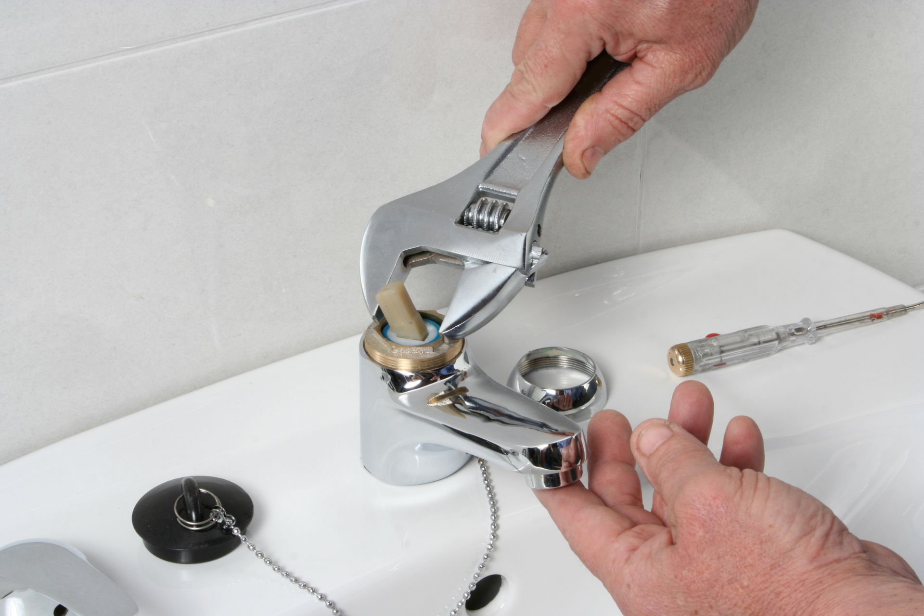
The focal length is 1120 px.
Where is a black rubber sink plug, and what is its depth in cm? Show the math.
Location: (190, 518)
Endpoints: (135, 528), (252, 507)
Size in the image = √((252 − 135)² + (528 − 507)²) = 119 px
Actual size ≈ 4.7 cm
Distance from the camera = focal length × actual size ÷ size in the image = 1120 × 4.7 ÷ 119 = 44.2 cm
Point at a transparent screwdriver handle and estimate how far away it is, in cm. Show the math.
Location: (737, 346)
Endpoints: (667, 361), (815, 330)
Size in the image = √((815 − 667)² + (361 − 330)²) = 151 px
Actual size ≈ 7.1 cm
Distance from the camera = focal length × actual size ÷ size in the image = 1120 × 7.1 ÷ 151 = 52.7 cm
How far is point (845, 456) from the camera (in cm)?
49.0
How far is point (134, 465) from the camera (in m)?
0.479
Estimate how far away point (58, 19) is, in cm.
42.3
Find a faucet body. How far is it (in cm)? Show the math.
Location: (459, 424)
Endpoints: (359, 402), (585, 452)
Size in the image = √((585 − 359)² + (452 − 402)²) = 231 px
Actual size ≈ 8.8 cm
Distance from the camera = focal length × actual size ÷ size in the image = 1120 × 8.8 ÷ 231 = 42.7 cm
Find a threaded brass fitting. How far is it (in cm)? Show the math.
Location: (410, 353)
Endpoints: (362, 346), (461, 350)
Size in the image = √((461 − 362)² + (350 − 346)²) = 99 px
Actual size ≈ 3.7 cm
Distance from the camera = focal length × actual size ÷ size in the image = 1120 × 3.7 ÷ 99 = 41.9 cm
